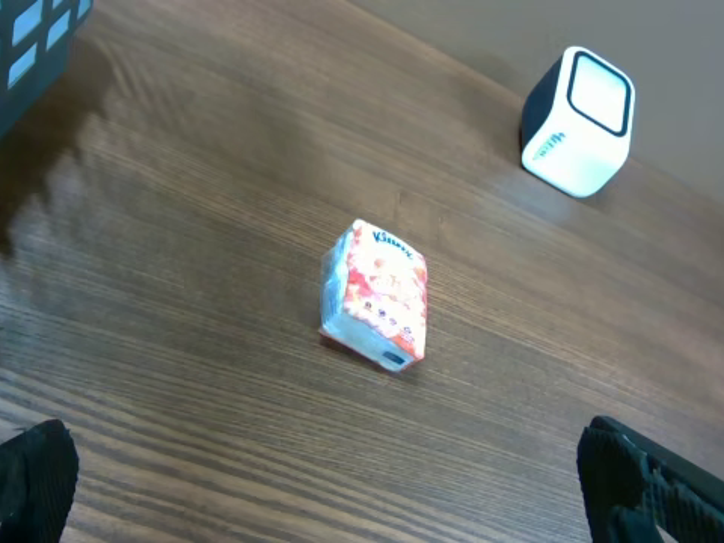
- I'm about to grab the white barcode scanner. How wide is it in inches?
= 4.5
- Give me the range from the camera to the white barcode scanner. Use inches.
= 17.7
